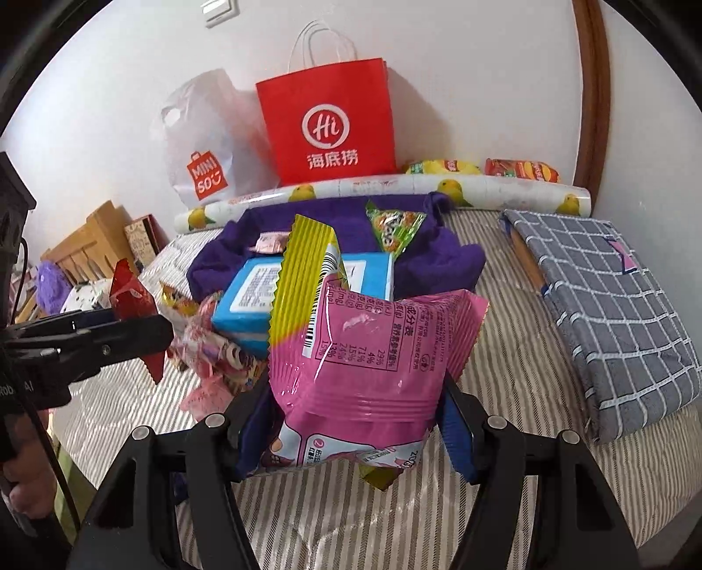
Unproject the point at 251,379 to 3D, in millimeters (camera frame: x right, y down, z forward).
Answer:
(-91, 70, 214)

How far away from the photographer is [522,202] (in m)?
0.381

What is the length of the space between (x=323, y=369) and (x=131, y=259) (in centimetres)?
106.6

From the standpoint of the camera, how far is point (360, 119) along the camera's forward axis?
381mm

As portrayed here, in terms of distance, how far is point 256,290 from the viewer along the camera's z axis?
0.752 ft

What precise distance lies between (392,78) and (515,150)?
1.004 ft

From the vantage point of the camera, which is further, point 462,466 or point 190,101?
point 190,101

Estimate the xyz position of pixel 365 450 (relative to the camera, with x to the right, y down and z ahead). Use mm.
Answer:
(3, 51, 80)

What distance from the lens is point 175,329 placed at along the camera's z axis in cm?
18.6

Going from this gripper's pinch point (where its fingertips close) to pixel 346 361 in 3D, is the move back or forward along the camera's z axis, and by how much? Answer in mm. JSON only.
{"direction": "back", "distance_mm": 52}

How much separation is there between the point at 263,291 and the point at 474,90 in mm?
548

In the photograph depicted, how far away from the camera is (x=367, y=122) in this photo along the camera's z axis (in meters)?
0.385

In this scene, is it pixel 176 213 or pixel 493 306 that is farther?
pixel 176 213

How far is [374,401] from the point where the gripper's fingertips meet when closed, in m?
0.052

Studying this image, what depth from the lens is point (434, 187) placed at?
396 mm

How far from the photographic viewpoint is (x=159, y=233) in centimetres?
74.0

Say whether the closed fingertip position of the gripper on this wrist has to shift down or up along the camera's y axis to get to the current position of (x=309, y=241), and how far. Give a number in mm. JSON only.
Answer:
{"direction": "up", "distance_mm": 56}

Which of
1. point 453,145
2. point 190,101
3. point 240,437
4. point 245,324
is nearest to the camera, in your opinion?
point 240,437

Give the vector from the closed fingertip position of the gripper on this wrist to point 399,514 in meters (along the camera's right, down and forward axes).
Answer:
(0.027, 0.105, 0.004)

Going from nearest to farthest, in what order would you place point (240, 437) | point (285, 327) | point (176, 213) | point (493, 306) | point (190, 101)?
point (240, 437)
point (285, 327)
point (493, 306)
point (190, 101)
point (176, 213)

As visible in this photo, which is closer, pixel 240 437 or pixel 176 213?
pixel 240 437

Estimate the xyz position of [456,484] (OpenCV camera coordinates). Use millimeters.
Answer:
(68, 126, 143)

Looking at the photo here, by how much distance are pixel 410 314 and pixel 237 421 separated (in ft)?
0.216

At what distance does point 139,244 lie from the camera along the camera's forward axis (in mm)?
711

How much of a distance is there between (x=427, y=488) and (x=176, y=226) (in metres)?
0.645

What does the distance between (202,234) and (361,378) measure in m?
0.566

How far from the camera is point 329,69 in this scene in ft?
1.054
